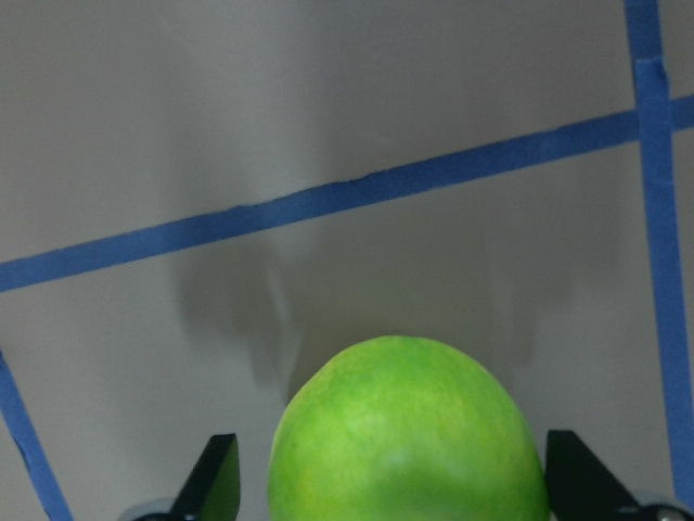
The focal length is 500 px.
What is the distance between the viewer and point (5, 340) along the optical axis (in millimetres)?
178

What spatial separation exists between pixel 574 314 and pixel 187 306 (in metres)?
0.132

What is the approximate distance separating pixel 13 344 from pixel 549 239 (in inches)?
7.44

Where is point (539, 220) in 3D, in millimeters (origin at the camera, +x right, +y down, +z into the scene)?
(61, -14, 163)

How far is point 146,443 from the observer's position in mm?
187

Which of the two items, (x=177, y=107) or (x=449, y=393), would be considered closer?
(x=449, y=393)

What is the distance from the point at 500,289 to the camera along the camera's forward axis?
0.169m

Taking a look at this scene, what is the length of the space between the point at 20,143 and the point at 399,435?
14.8 centimetres

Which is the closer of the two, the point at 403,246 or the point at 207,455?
the point at 207,455

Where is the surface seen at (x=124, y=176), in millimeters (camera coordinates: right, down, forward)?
(-73, -28, 163)

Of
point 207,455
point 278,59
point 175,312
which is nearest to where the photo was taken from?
point 207,455

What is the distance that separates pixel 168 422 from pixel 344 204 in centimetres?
10.3

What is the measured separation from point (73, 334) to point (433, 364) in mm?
126

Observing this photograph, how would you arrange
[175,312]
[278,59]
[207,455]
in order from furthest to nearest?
[175,312]
[278,59]
[207,455]

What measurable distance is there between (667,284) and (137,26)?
188 mm

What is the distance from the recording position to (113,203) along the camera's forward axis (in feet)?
0.541

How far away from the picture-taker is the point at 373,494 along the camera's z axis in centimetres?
12.5

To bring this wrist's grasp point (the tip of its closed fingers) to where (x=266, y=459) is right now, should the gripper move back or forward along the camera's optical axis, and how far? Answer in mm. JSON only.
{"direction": "forward", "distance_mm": 27}

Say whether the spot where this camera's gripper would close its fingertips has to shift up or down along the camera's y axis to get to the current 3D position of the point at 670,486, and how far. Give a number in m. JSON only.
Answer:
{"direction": "down", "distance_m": 0.026}

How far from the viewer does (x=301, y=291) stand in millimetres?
171

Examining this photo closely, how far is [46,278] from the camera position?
172 millimetres

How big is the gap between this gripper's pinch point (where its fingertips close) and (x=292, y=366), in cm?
4.3

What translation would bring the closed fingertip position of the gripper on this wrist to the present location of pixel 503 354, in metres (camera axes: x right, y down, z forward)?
(0.041, -0.026, 0.015)

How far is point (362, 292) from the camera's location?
0.171 m

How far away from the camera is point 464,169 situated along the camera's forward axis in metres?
0.160

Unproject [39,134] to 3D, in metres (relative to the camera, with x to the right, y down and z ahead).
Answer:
(-0.099, -0.041, 0.160)

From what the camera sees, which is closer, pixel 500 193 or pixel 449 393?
pixel 449 393
